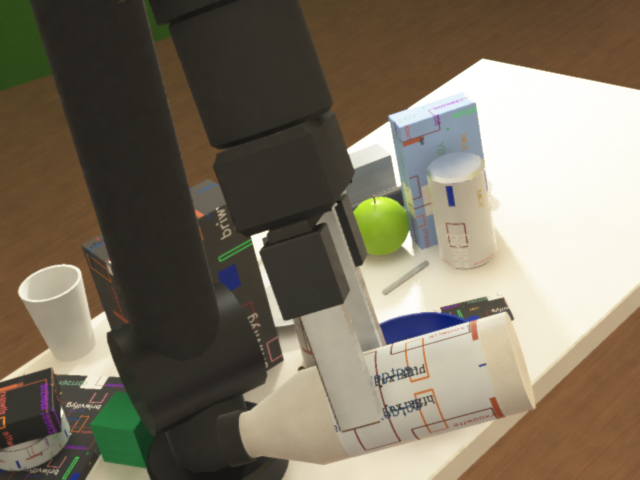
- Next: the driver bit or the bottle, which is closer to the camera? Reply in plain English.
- The bottle is closer to the camera.
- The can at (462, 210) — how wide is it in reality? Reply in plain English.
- Roughly 0.06 m.
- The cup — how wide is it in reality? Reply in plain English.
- 0.06 m
